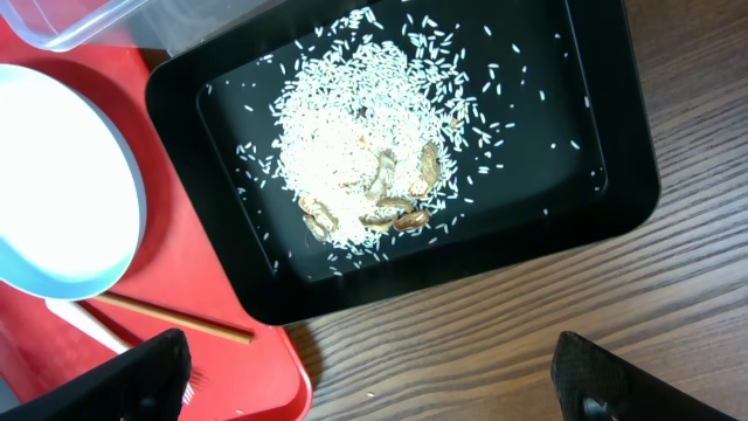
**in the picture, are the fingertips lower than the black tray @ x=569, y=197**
Yes

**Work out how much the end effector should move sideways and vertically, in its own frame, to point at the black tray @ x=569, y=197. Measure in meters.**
Right: 0.131 m, then down: 0.025 m

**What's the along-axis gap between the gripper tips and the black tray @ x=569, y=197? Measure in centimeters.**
~16.0 cm

